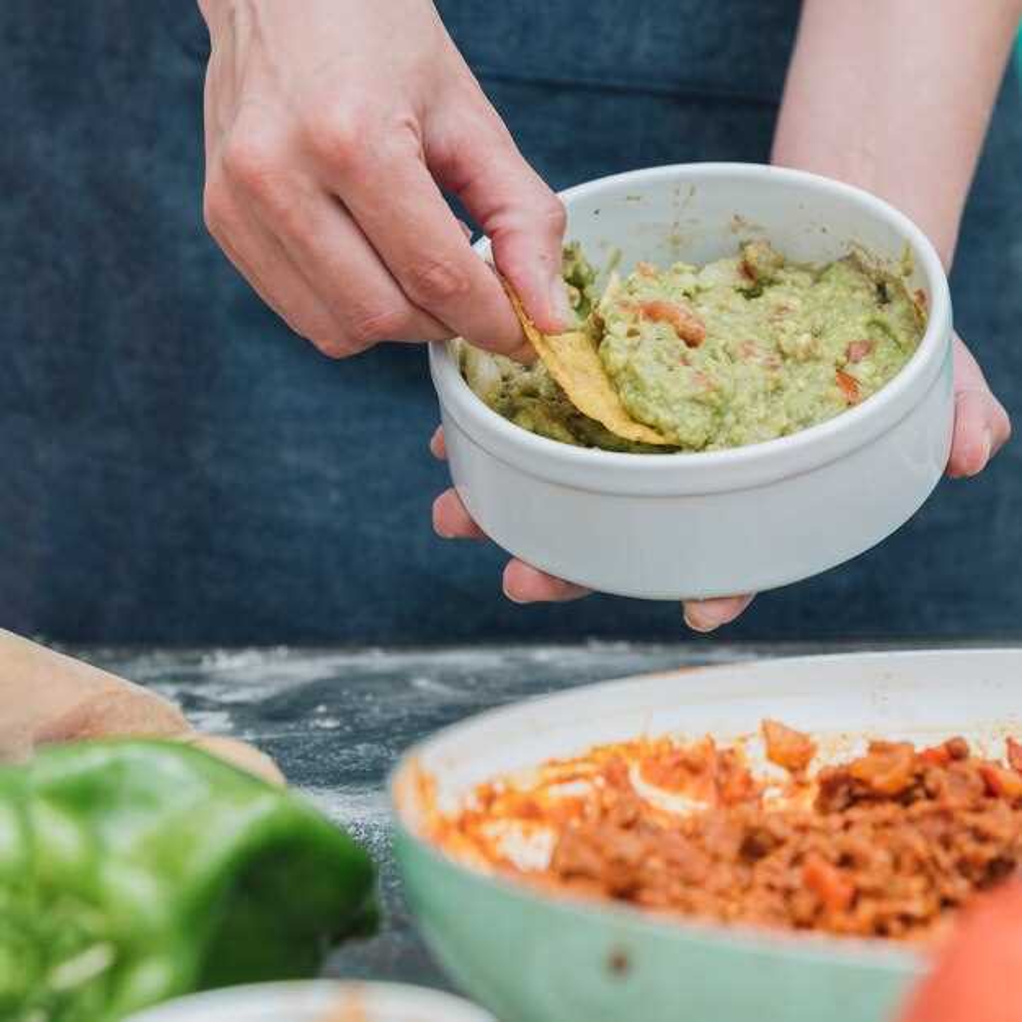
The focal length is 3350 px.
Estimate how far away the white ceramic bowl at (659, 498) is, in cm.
95.0
